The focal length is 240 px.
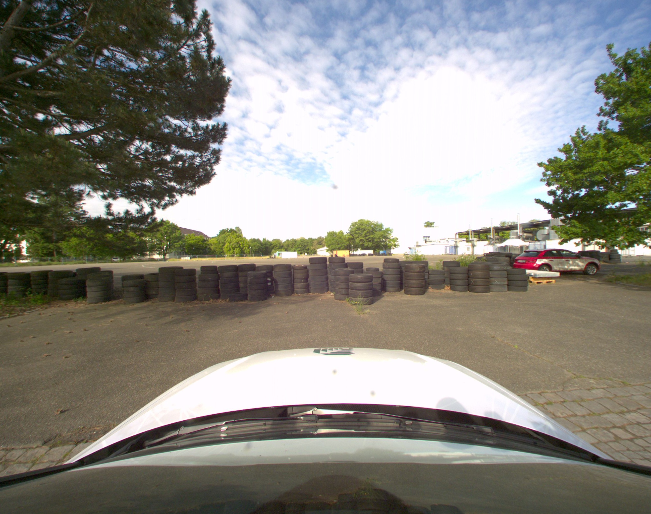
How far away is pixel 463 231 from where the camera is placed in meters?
74.4

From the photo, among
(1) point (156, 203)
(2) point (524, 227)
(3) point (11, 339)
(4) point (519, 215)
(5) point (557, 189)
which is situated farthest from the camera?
(2) point (524, 227)

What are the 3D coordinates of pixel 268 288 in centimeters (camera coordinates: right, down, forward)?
(-216, 113, 851)

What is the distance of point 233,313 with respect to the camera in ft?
20.5

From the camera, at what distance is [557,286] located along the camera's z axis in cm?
957

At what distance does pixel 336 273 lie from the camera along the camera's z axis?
751cm

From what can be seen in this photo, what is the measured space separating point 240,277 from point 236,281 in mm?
185

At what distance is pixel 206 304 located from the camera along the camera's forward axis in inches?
301

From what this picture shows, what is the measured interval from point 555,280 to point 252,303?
523 inches

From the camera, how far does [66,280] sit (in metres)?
9.25

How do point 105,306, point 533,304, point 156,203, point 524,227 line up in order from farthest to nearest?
point 524,227 → point 156,203 → point 105,306 → point 533,304

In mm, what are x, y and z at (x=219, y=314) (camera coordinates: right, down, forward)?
(-2780, 1465, 6120)

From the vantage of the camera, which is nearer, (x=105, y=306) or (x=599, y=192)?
(x=105, y=306)

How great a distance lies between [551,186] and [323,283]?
921 centimetres

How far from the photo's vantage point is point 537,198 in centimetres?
1134

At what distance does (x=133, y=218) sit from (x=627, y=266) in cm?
3095

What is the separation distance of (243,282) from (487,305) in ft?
24.7

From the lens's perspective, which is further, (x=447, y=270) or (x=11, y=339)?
(x=447, y=270)

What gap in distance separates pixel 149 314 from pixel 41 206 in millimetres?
8618

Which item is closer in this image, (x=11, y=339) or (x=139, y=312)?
(x=11, y=339)

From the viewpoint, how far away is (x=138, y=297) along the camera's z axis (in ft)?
26.7

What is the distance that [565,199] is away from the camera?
10.6 meters

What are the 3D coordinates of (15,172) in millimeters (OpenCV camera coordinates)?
(-5160, -1348, 4000)
